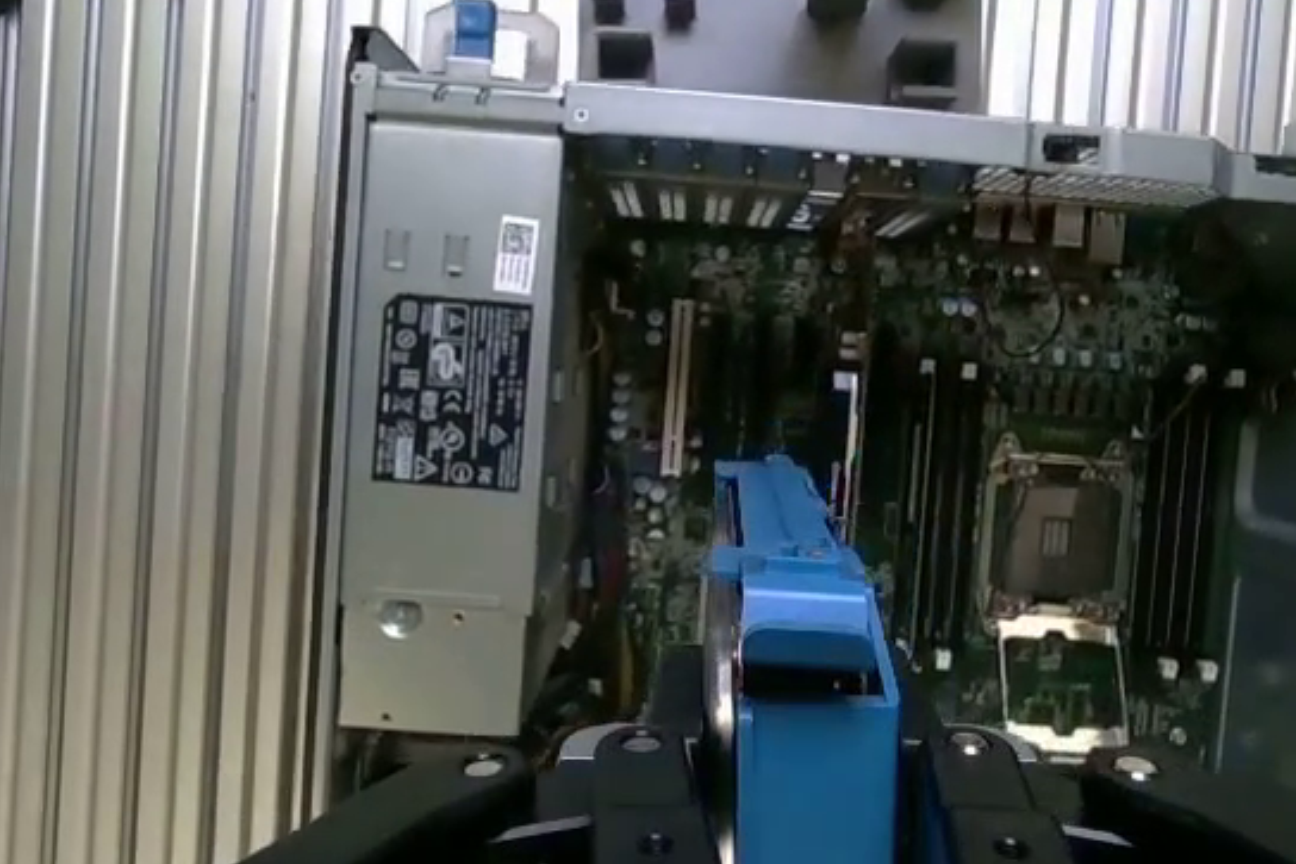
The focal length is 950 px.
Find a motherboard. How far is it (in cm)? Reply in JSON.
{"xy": [994, 398], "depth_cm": 46.8}
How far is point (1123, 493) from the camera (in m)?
0.475
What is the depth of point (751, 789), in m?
0.122
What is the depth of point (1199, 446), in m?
0.475
